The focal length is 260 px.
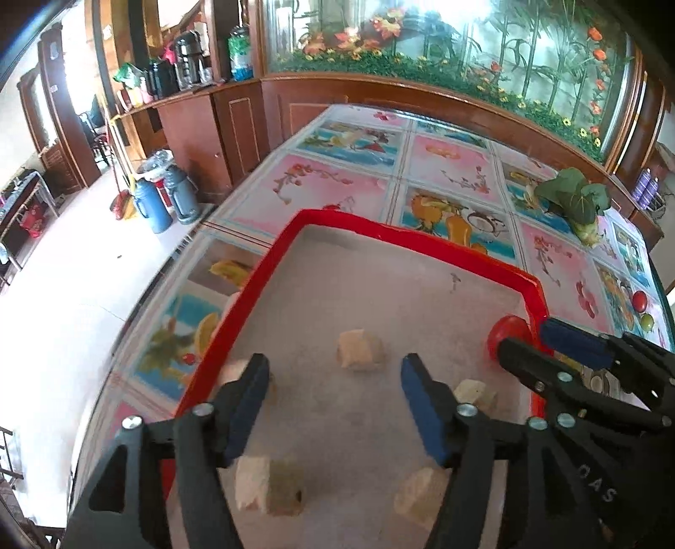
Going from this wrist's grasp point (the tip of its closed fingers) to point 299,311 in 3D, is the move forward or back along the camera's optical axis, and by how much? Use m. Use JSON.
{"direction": "forward", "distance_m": 0.036}

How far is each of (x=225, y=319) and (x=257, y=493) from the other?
0.093 m

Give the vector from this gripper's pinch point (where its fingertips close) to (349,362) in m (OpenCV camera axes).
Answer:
(0.008, 0.003, 0.004)

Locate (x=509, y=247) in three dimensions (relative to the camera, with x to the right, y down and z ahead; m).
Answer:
(0.177, -0.043, 0.215)

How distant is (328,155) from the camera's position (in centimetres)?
28.6

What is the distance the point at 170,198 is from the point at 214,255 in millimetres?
1367

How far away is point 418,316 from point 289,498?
134 mm

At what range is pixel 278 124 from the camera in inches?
42.44

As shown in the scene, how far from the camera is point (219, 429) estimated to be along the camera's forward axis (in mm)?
66

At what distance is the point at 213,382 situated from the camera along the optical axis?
0.424 feet

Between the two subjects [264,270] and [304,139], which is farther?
[304,139]

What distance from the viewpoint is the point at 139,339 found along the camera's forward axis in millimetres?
144

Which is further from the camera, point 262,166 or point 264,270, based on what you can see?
point 262,166

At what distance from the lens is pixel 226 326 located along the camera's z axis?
0.449 ft

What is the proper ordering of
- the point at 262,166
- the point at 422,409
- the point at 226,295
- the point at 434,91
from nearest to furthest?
the point at 422,409, the point at 226,295, the point at 262,166, the point at 434,91

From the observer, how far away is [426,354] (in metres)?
0.154

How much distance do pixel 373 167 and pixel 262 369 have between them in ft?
0.853

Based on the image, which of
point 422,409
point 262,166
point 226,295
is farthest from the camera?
point 262,166

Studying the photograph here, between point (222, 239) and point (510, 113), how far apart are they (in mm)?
1220

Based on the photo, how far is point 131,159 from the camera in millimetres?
1275

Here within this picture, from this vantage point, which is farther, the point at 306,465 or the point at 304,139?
the point at 304,139

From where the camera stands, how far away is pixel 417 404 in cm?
9.0

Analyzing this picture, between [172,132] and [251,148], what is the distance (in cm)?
48.4

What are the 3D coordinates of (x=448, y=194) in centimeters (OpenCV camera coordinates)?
(12.8, -10.7, 25.7)

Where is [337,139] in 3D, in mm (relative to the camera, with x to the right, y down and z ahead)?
(4, -208, 314)

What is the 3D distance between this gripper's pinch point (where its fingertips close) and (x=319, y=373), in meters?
0.022

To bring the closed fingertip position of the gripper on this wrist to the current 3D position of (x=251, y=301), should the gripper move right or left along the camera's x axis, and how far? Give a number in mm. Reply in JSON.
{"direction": "left", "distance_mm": 51}
